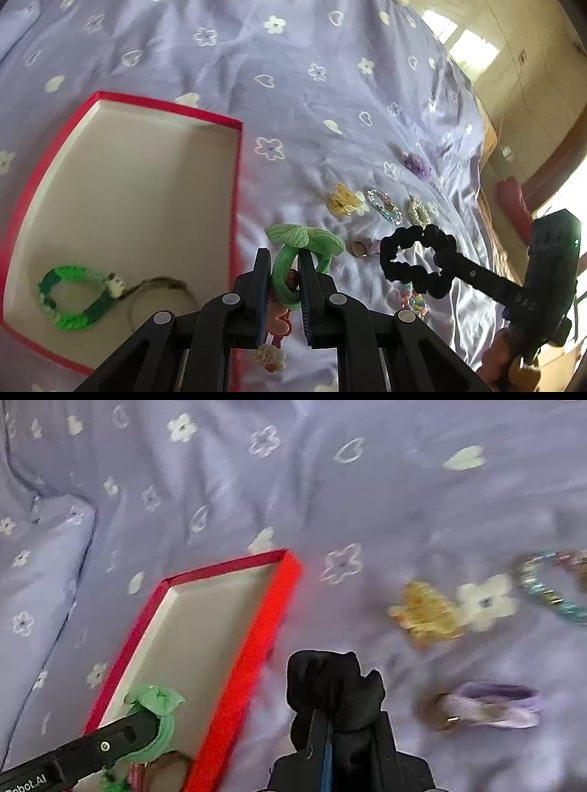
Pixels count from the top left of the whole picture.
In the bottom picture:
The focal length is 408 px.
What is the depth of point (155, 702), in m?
0.196
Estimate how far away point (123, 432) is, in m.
0.545
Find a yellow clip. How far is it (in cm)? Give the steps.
Position in the image: (426, 611)
Edges: (403, 588), (448, 640)
Size in the image = √((448 - 403)² + (640 - 588)²) = 69 px
True size ≈ 4.4 cm
Distance from the camera = focal length × true size / size in the image = 408 × 4.4 / 69 = 26.0 cm
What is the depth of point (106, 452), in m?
0.586
